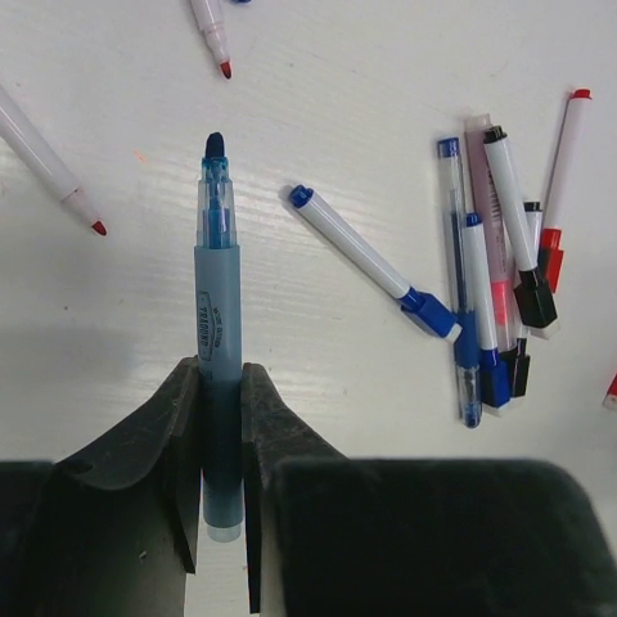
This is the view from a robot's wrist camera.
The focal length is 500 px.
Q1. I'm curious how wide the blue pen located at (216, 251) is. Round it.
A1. 1cm or so.

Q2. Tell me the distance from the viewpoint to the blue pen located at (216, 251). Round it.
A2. Estimated at 12cm.

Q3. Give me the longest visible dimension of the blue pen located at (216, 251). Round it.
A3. It measures roughly 10cm.

